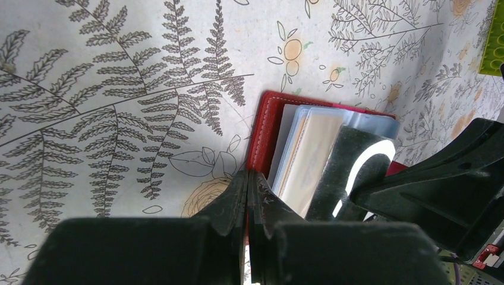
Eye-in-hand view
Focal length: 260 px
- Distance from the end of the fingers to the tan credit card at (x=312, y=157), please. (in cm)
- 4.6 centimetres
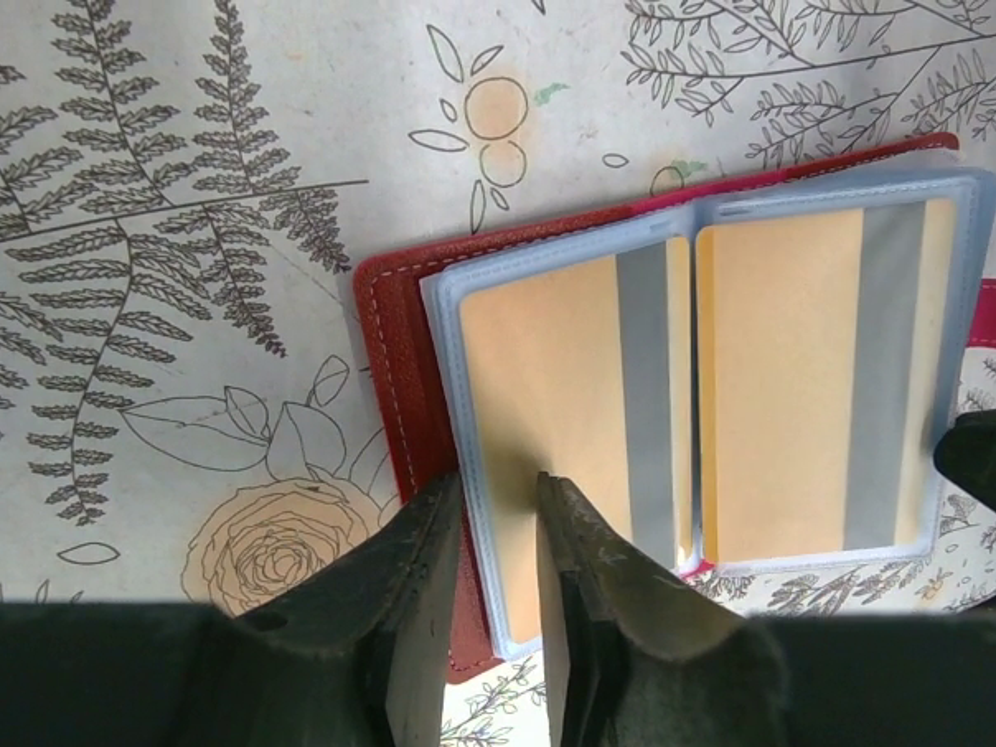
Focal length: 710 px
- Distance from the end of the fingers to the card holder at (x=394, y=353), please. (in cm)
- 3.7 centimetres
